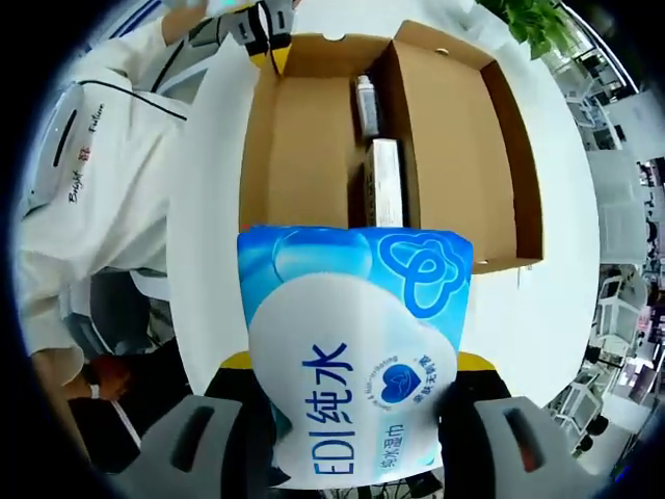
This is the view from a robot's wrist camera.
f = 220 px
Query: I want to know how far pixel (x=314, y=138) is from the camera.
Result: 254 millimeters
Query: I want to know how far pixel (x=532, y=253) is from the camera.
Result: 188 millimeters
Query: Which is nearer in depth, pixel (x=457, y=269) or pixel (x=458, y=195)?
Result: pixel (x=457, y=269)
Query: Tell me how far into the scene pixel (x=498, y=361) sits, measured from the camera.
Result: 304 millimeters
